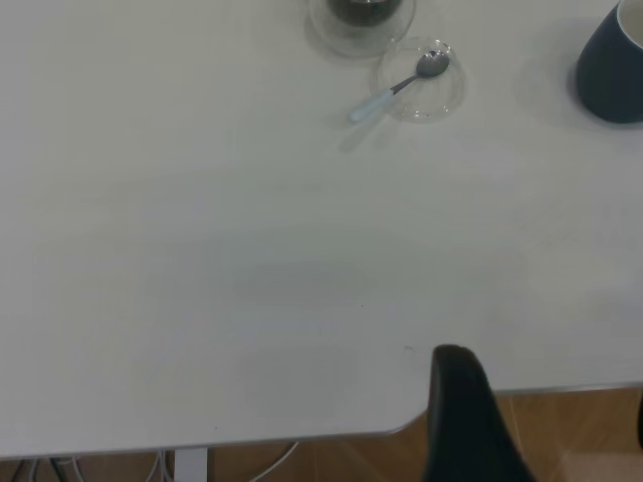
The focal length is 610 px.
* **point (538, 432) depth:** 1445 mm
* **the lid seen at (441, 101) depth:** 578 mm
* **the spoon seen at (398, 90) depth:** 581 mm
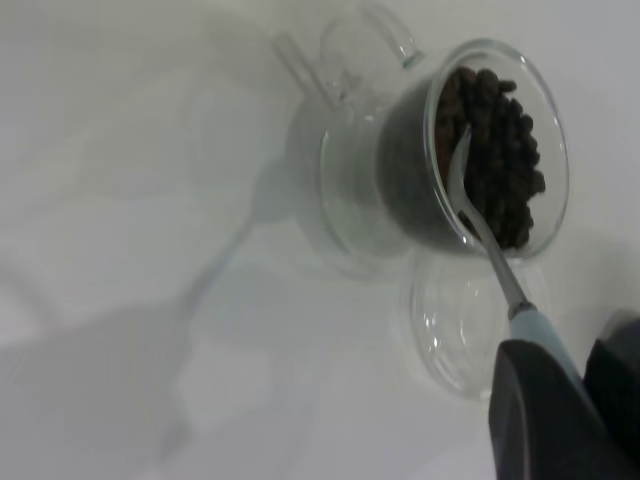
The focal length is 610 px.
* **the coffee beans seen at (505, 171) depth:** 255 mm
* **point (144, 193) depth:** 238 mm
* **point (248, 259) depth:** 262 mm
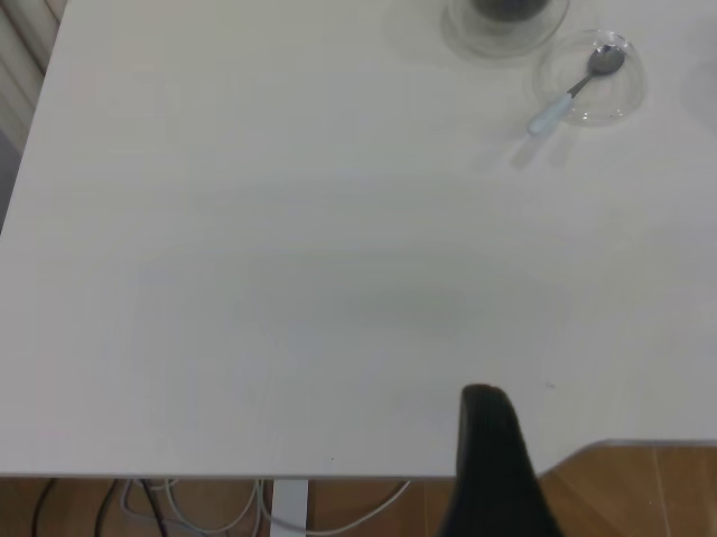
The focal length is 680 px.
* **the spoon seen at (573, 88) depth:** 571 mm
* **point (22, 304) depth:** 518 mm
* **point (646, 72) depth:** 576 mm
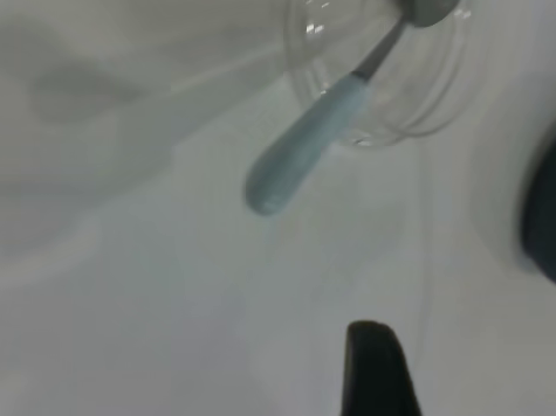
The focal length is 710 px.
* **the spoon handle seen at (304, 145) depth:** 190 mm
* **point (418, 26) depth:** 281 mm
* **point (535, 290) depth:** 419 mm
